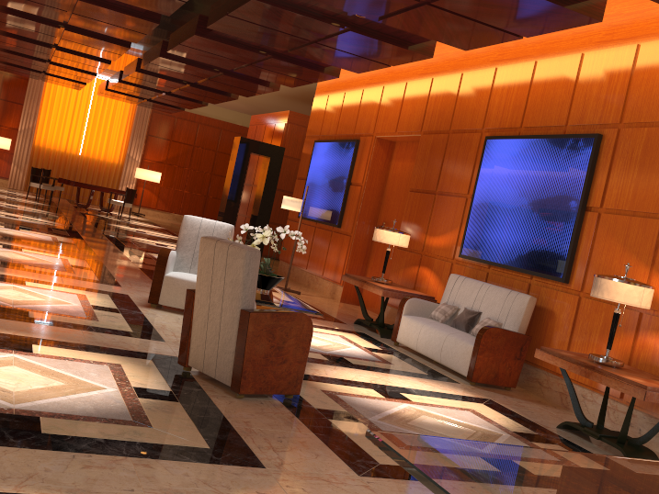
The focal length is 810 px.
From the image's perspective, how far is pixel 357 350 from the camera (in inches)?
325

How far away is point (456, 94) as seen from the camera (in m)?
10.4

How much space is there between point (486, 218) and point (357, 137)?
454 cm

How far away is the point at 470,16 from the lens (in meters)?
7.24

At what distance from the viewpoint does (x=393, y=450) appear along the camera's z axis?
1.94 meters

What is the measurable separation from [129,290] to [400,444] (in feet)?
24.2

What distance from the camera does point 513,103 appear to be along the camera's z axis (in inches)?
361

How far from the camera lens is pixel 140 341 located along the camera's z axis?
6.37 meters

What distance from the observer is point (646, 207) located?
274 inches

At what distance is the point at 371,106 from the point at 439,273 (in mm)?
3952

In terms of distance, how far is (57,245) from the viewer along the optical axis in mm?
12016

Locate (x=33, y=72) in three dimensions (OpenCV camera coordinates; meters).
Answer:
(-7.62, -4.51, 21.21)

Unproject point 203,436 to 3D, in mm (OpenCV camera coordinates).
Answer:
(-654, 987, 4248)

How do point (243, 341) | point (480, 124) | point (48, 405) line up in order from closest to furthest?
point (48, 405) < point (243, 341) < point (480, 124)

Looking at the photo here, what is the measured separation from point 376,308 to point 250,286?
721 centimetres

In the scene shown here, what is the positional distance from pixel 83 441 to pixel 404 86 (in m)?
9.04

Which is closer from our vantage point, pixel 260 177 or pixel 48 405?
pixel 48 405

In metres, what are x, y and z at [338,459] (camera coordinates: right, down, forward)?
(0.05, 1.14, 4.35)

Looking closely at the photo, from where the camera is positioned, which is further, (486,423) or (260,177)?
(260,177)

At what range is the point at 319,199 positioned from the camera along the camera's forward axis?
14.1 m

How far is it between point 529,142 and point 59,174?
21.0 meters

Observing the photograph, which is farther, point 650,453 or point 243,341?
point 650,453

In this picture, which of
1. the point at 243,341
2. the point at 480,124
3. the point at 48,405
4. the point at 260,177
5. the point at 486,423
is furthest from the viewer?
the point at 260,177
